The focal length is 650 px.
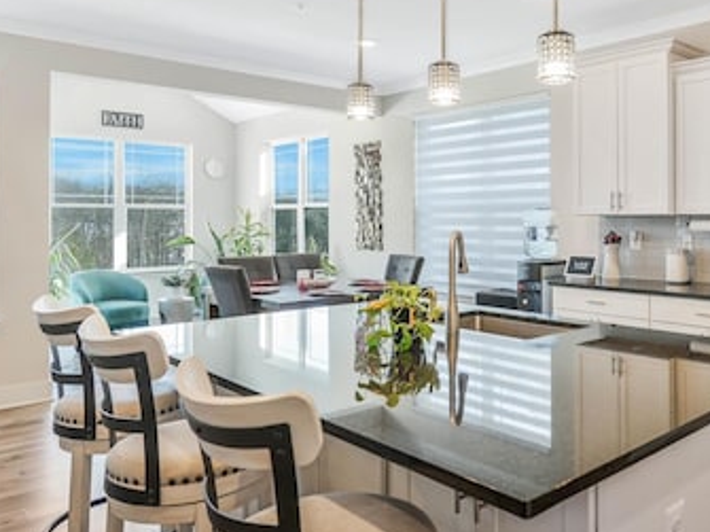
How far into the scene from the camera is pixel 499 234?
5.75 m

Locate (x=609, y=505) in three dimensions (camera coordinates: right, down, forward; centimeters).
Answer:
(49, 46, 121)

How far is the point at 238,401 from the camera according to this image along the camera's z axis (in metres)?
1.16

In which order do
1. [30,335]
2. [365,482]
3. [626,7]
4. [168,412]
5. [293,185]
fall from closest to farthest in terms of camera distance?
[365,482] → [168,412] → [626,7] → [30,335] → [293,185]

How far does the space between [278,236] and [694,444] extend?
7.97m

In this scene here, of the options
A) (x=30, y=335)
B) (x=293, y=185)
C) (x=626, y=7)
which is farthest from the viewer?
(x=293, y=185)

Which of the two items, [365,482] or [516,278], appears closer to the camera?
[365,482]

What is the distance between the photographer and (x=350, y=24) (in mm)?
4810

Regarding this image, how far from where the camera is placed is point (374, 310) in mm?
2237

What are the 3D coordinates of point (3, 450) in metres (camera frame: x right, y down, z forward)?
(-1.99, 1.05, 4.40)

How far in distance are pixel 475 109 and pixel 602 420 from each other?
4.82 m

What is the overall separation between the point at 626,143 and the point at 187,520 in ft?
11.4

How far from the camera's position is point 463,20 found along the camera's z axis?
4.50 metres

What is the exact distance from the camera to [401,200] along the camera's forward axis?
267 inches

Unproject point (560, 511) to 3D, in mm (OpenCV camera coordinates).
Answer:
(394, 467, 1230)

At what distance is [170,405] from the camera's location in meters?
2.38

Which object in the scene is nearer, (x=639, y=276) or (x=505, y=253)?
(x=639, y=276)

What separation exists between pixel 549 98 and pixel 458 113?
1132mm

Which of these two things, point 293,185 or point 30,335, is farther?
point 293,185

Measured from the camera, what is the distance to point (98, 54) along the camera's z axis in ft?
18.1

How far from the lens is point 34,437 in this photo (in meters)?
4.61

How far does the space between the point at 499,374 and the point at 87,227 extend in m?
7.85

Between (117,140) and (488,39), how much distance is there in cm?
555
